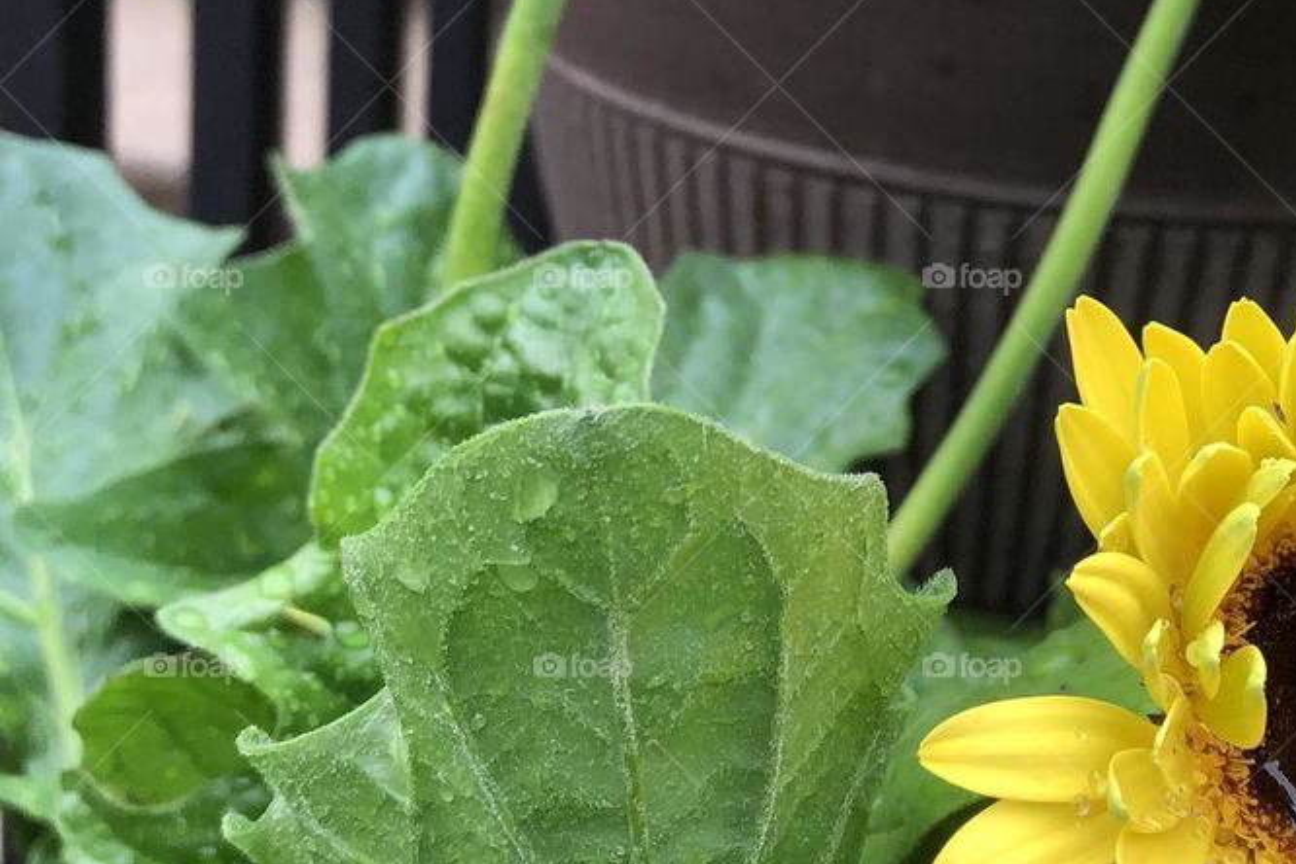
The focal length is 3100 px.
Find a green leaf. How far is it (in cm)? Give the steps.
Position in the image: (487, 370)
Opposite edges: (312, 481), (647, 271)
Span in the image = √((647 − 312)² + (481 − 271)²) = 395 px
Physical span ≈ 4.3 cm
Depth = focal length × physical span ÷ span in the image = 3100 × 4.3 ÷ 395 = 33.7 cm
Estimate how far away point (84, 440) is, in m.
0.428
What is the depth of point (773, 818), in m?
0.279
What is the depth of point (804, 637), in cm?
27.6
